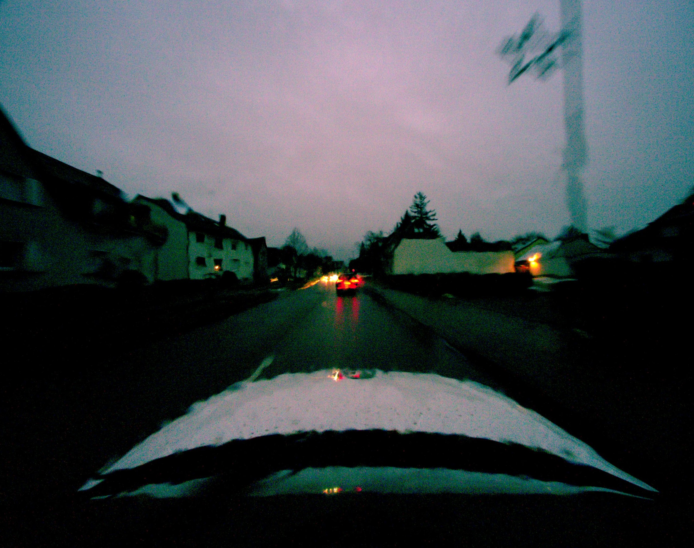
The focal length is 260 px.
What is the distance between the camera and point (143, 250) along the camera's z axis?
1837 centimetres

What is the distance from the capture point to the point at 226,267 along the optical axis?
35.7 m

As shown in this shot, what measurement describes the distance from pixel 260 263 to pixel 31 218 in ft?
123

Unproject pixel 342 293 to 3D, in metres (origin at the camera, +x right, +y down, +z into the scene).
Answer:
(-0.76, 1.57, 20.04)

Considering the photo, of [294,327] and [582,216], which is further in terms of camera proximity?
[294,327]

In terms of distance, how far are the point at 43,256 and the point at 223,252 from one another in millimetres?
23993

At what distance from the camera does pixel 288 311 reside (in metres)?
11.3

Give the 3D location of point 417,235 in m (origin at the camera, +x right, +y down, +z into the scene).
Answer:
(10.70, -5.90, 42.46)

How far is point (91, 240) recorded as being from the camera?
14281 millimetres

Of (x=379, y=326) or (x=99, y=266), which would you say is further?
(x=99, y=266)

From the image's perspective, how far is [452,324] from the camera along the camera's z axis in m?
7.37

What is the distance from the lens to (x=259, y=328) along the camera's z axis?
765 centimetres

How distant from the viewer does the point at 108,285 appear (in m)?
15.2

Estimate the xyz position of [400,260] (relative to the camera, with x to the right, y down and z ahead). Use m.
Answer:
(7.95, -1.97, 42.23)

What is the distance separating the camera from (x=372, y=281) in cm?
4246

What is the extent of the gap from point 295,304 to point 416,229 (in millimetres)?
33736

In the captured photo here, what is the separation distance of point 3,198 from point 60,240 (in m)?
2.58

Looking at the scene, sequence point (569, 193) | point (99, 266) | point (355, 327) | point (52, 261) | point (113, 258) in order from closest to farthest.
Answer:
1. point (569, 193)
2. point (355, 327)
3. point (52, 261)
4. point (99, 266)
5. point (113, 258)

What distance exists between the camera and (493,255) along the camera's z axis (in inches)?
1632

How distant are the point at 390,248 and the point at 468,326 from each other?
39499 mm

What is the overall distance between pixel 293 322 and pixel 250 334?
1.63m

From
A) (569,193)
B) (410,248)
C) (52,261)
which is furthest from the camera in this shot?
(410,248)

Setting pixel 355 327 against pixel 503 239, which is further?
pixel 503 239
